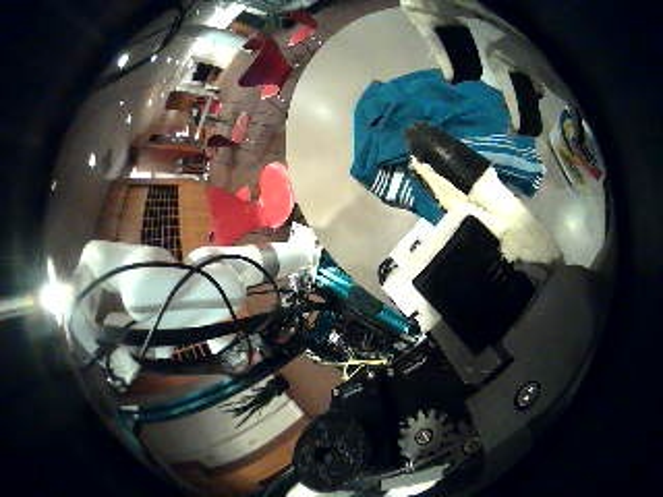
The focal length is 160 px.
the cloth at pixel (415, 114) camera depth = 17 cm
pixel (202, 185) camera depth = 331 cm
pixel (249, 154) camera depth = 203 cm
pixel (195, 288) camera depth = 17 cm
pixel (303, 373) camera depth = 217 cm
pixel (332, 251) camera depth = 34 cm
